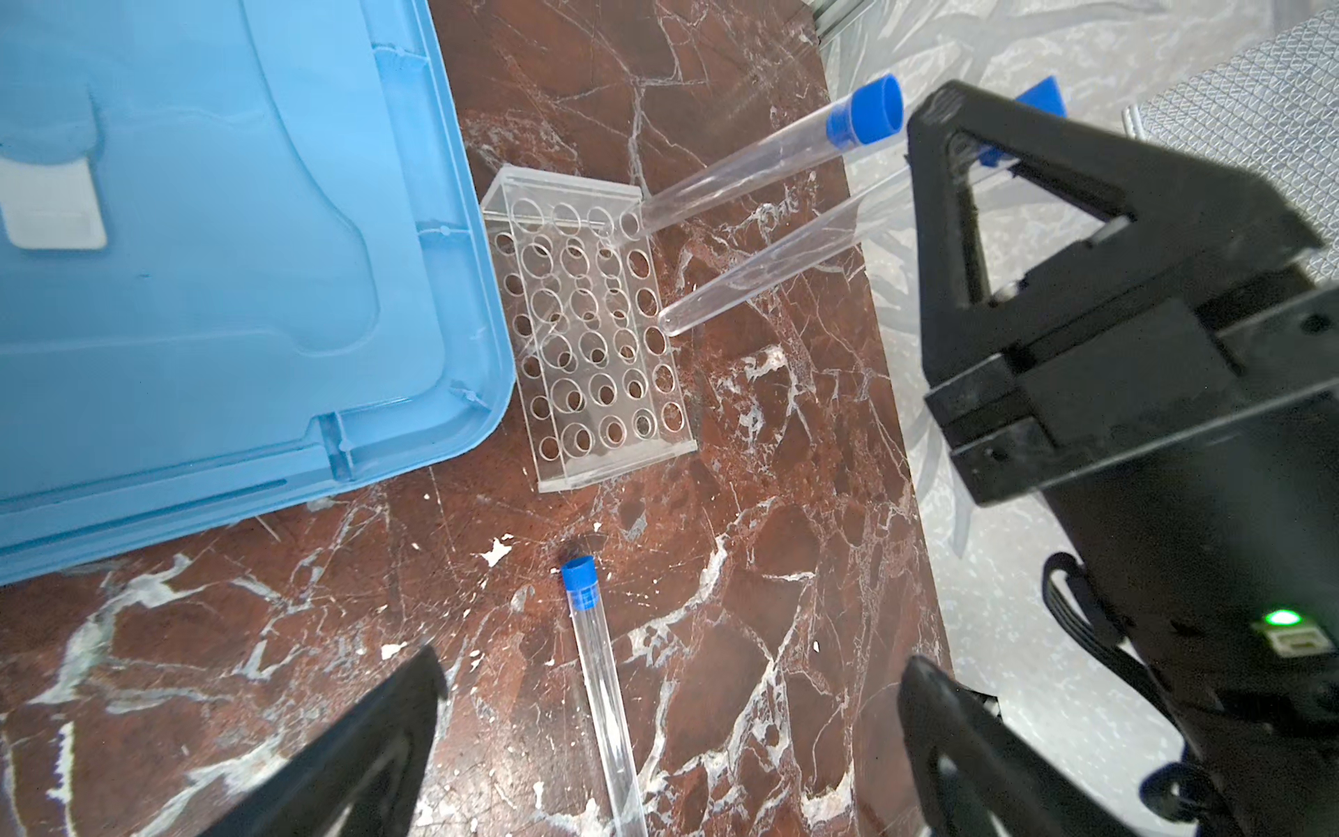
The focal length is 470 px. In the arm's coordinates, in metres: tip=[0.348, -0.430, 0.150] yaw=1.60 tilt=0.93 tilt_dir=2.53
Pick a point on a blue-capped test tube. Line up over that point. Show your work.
Blue-capped test tube: pixel (579, 570)
Where the gripper would land: (456, 611)
Error right in the image ≈ 0.048 m
Error up in the image ≈ 0.014 m
Image right, in the arm's axes = (cos(yaw), sin(yaw)) = (cos(1.60), sin(1.60)) = (-0.029, 1.000)
Image up, in the arm's axes = (-sin(yaw), cos(yaw)) = (-1.000, -0.029)
Move = error right × image right + error up × image up = 0.048 × (-0.029, 1.000) + 0.014 × (-1.000, -0.029) = (-0.015, 0.048) m
New position = tip + move = (0.348, -0.430) + (-0.015, 0.048) = (0.333, -0.382) m
Distance to move = √((-0.015)² + 0.048²) = 0.050 m
Lined up already (within 0.02 m)? 0.050 ≥ 0.02, so no
